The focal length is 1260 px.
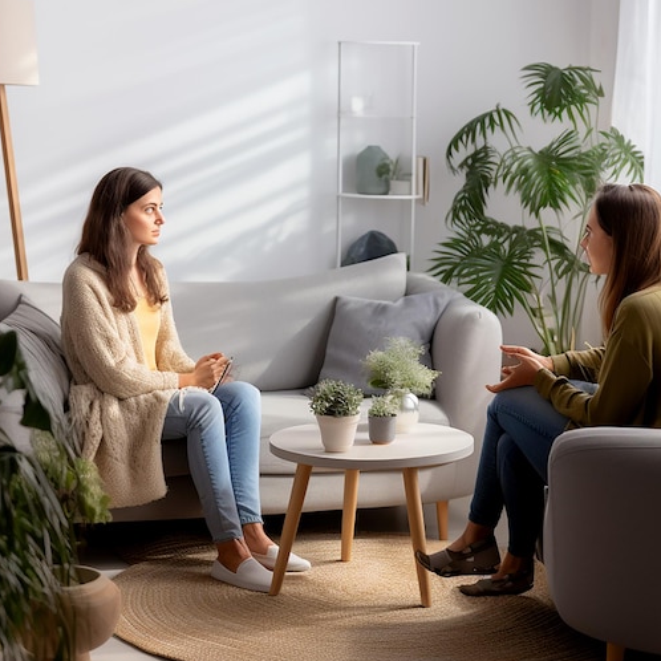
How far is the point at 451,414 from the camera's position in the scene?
407 centimetres

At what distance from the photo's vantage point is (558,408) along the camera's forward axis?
3.08m

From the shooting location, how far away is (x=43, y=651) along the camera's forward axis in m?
2.81

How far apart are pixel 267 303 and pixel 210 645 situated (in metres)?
1.65

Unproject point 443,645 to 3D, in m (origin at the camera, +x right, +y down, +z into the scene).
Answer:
(0.27, 0.76, 3.04)

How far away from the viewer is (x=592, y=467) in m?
2.57

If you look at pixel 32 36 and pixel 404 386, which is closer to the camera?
pixel 404 386

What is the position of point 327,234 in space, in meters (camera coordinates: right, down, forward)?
(-0.01, -0.43, 5.65)

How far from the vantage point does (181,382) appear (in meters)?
3.68

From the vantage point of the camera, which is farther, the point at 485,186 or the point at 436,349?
the point at 485,186

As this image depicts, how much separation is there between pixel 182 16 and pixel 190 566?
2624mm

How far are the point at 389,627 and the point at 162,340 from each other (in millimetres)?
1206

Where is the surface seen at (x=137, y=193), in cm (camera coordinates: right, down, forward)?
(-56, -40, 369)

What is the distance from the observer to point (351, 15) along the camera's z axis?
5.55 meters

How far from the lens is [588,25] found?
5.82 metres

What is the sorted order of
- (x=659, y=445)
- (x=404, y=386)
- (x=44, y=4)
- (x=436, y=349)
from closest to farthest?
1. (x=659, y=445)
2. (x=404, y=386)
3. (x=436, y=349)
4. (x=44, y=4)

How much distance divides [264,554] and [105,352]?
727 millimetres

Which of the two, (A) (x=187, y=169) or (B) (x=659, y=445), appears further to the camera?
(A) (x=187, y=169)

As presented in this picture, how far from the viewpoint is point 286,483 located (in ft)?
12.6

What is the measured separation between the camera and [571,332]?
5.44 meters

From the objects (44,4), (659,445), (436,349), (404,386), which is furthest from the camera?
(44,4)

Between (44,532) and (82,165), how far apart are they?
3.78m

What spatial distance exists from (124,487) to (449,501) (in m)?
1.33
